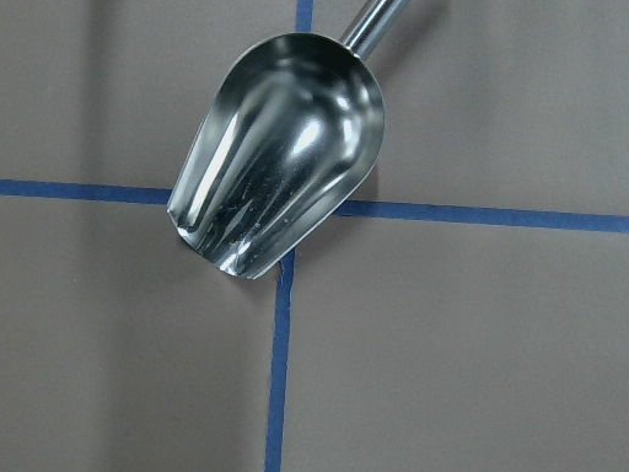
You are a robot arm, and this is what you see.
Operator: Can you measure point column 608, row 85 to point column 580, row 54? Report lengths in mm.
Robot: Roughly 25 mm.
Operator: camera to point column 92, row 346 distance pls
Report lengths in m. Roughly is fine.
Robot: Roughly 0.35 m.
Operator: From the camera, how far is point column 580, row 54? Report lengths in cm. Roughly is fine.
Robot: Roughly 35 cm.
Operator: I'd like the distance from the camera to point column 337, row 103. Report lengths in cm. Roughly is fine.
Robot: Roughly 33 cm.
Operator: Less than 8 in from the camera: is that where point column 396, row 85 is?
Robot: No.
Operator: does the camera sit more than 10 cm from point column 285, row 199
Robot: Yes.
